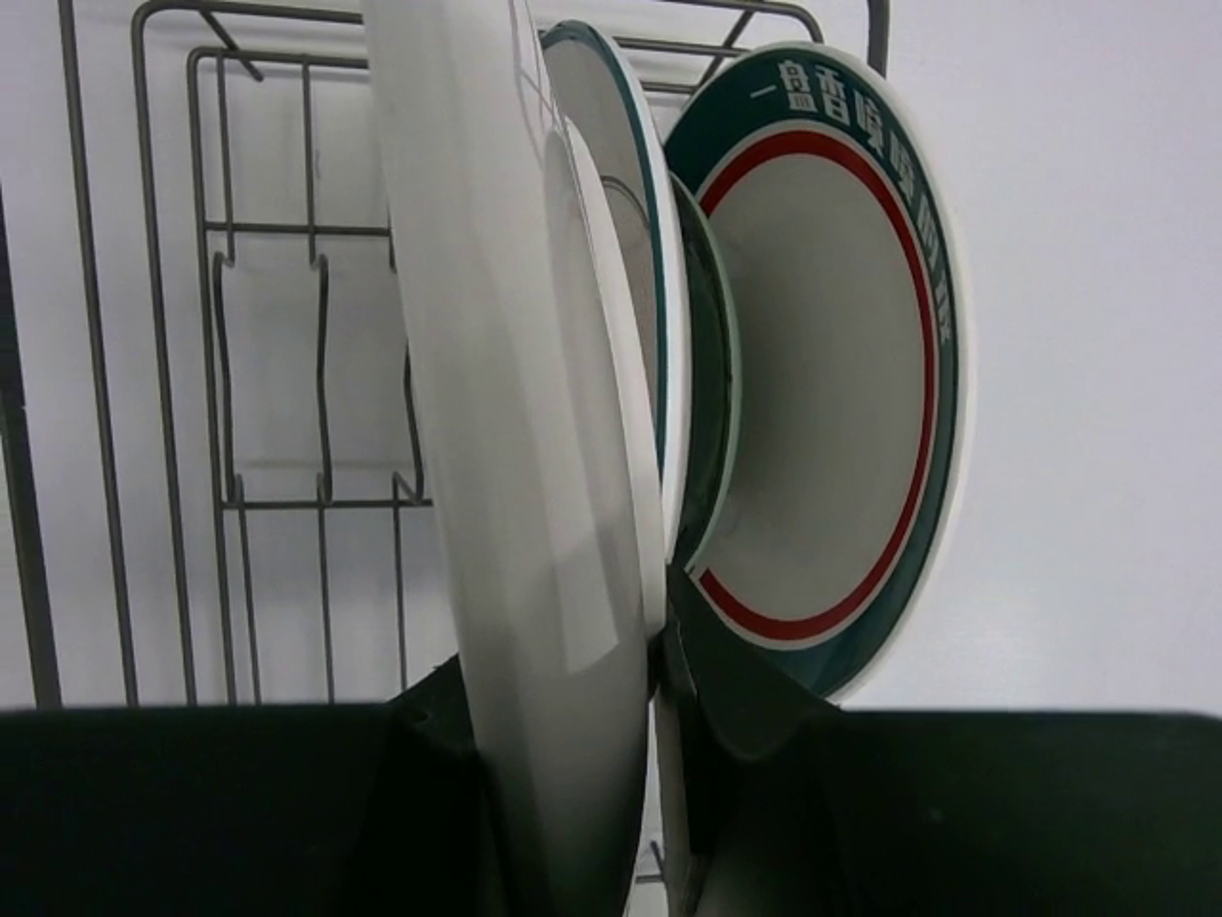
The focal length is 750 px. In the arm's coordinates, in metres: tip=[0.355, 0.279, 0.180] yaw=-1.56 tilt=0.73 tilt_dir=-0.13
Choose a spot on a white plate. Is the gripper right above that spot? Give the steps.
White plate: at (804, 163)
Where the gripper would land: (561, 459)
Error right in the picture ≈ 0.065 m
Error up in the picture ≈ 0.099 m
Picture right, in the arm's axes = (cos(yaw), sin(yaw)) = (cos(-1.56), sin(-1.56)) = (0.011, -1.000)
Picture up, in the arm's axes = (-sin(yaw), cos(yaw)) = (1.000, 0.011)
Move = error right × picture right + error up × picture up = 0.065 × (0.011, -1.000) + 0.099 × (1.000, 0.011) = (0.100, -0.064) m
Target = tip + move = (0.355, 0.279) + (0.100, -0.064) = (0.455, 0.215) m
Length of the move = √(0.100² + (-0.064)²) = 0.119 m
Lined up (within 0.02 m)? 0.119 ≥ 0.02, so no
